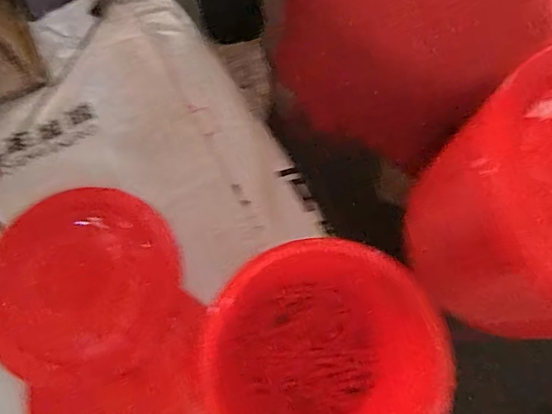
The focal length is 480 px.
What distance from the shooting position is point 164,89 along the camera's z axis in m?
0.67

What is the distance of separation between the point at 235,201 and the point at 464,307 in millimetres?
312

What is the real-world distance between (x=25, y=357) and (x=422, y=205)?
51.5cm

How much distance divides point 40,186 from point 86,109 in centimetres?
12.3

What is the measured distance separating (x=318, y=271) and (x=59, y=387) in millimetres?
357

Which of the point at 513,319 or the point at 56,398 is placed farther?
the point at 56,398

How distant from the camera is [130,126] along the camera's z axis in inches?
25.90

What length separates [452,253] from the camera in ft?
1.82

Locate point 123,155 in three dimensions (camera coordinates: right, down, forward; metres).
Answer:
(-0.208, -0.070, 0.649)

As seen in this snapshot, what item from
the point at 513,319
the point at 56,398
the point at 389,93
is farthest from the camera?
the point at 389,93

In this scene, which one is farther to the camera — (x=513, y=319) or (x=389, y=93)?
(x=389, y=93)

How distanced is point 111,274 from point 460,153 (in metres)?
0.46

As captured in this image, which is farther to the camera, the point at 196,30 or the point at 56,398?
the point at 196,30

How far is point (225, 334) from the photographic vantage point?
0.44 metres

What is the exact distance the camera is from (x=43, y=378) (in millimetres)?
565

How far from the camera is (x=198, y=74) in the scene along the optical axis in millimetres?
688

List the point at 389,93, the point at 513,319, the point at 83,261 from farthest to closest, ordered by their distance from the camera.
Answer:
1. the point at 389,93
2. the point at 83,261
3. the point at 513,319

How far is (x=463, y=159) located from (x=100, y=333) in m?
0.48

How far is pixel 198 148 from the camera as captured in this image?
2.158 feet

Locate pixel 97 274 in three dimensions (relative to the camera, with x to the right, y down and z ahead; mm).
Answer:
(-234, 89, 622)

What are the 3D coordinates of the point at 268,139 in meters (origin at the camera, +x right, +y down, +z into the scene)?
(-0.010, -0.097, 0.685)

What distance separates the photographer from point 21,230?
0.61m

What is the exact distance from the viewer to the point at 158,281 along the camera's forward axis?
0.62 meters
